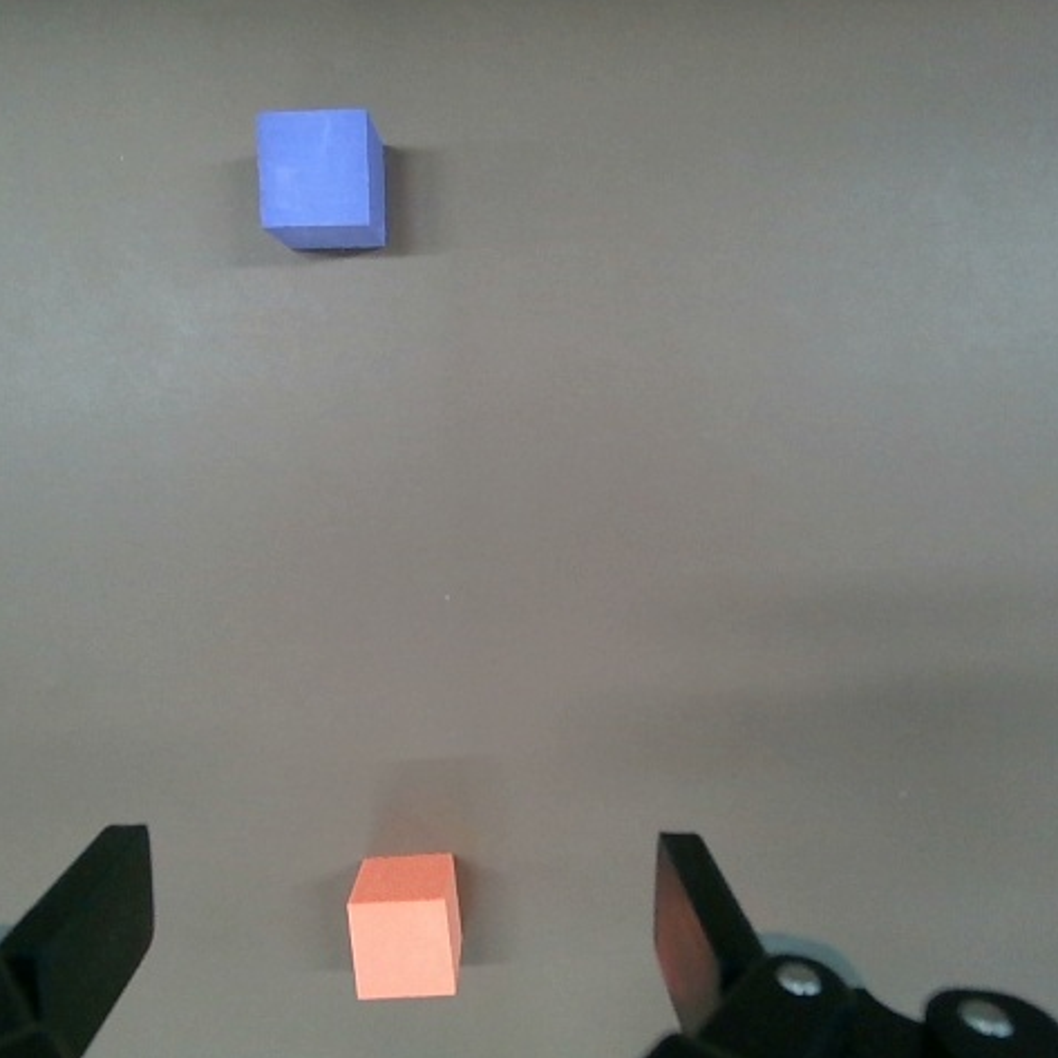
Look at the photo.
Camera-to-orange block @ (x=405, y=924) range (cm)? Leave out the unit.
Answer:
51.7
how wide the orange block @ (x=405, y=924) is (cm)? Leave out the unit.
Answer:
6.7
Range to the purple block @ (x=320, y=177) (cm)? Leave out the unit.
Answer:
46.1
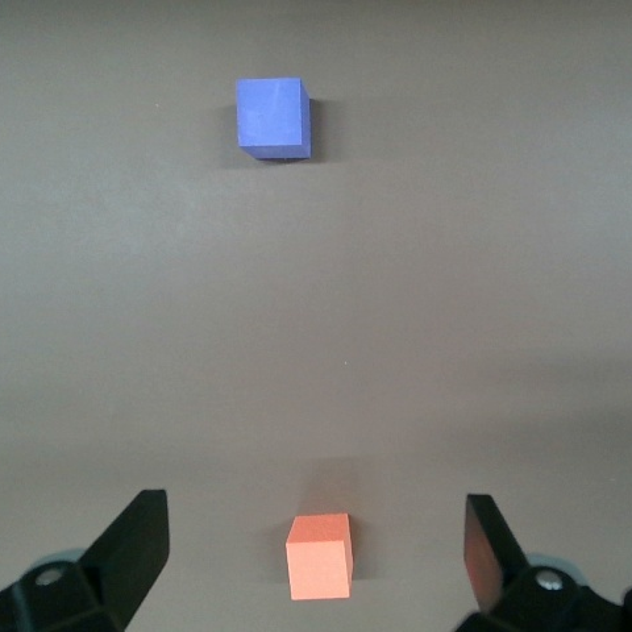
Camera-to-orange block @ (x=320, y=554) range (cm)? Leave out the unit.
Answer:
51.6
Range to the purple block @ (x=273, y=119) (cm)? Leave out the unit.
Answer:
46.6
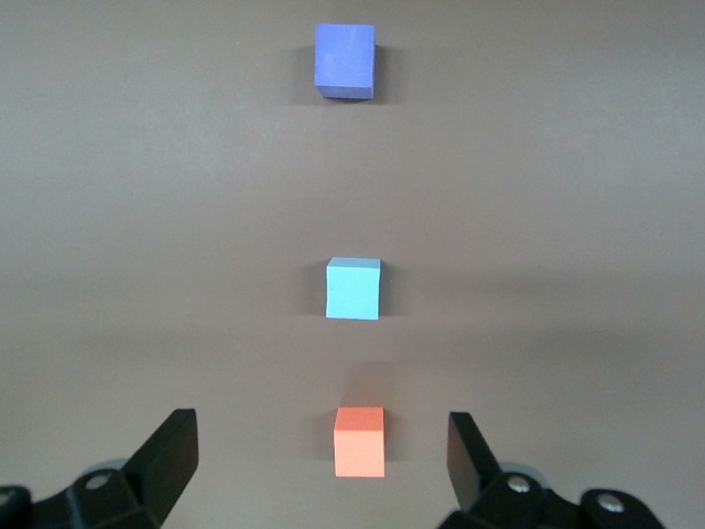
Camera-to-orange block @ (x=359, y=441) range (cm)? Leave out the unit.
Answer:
51.5
